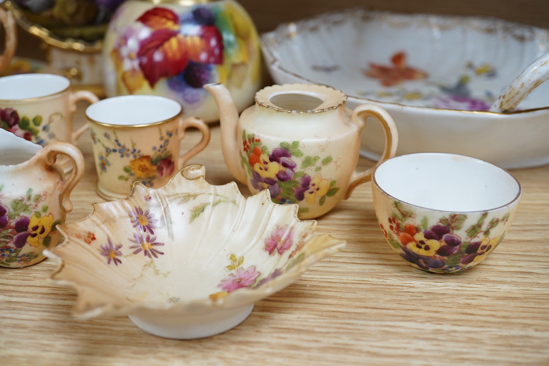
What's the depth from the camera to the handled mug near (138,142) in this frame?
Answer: From where the picture was taken, the handled mug near (138,142) is about 36.6 cm away.
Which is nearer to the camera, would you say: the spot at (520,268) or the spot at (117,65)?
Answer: Of the spot at (520,268) and the spot at (117,65), the camera is closer to the spot at (520,268).
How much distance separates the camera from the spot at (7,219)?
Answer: The distance from the camera to the spot at (7,219) is 30.8 cm.
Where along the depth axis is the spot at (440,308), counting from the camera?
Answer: The distance between the lens and the spot at (440,308) is 30.4 cm.
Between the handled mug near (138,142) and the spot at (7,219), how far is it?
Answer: The distance of the spot at (7,219) from the handled mug near (138,142) is about 8.0 cm.
